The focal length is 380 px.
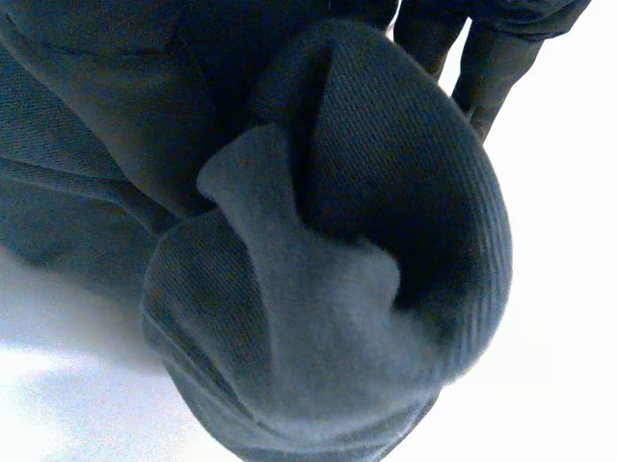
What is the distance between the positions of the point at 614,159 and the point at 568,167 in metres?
0.055

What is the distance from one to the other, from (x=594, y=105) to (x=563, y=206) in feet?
0.556

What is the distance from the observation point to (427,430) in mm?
411

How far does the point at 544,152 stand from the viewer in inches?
23.17

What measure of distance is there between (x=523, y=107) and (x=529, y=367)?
1.353 ft

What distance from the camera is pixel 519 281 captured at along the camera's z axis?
54.8 centimetres

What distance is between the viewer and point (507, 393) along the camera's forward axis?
511mm

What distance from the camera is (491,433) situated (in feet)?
1.654

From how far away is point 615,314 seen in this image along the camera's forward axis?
1.575 feet

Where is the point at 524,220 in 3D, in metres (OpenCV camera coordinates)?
(0.331, -0.011, 0.568)

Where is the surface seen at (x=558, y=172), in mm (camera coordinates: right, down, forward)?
(383, -84, 569)

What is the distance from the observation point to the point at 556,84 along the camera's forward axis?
24.10 inches

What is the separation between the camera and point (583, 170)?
1.811 feet

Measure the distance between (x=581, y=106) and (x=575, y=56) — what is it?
97mm

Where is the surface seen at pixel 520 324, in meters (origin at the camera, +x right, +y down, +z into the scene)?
(0.302, 0.136, 0.530)

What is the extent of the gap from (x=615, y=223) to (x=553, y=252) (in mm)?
83

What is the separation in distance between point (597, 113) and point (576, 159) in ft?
0.262

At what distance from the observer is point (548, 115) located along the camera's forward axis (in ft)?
1.978
